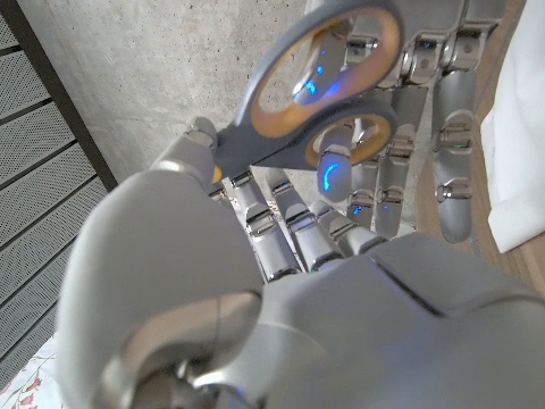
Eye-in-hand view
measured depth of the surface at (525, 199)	27.1 centimeters
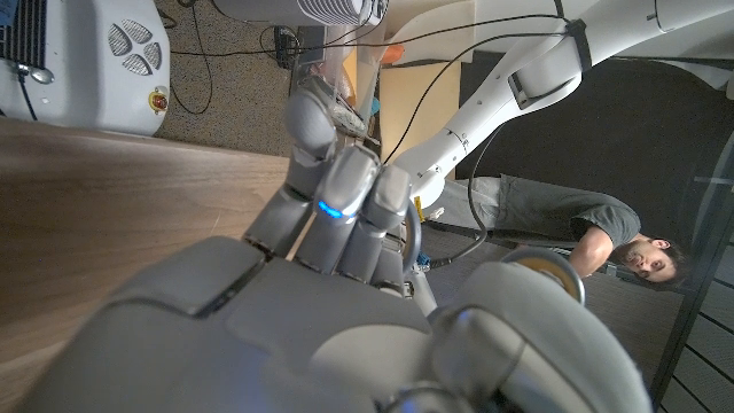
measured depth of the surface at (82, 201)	13.8 centimeters
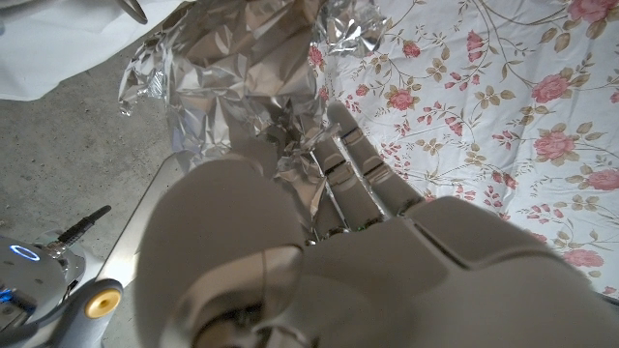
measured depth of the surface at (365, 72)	63.5 centimeters
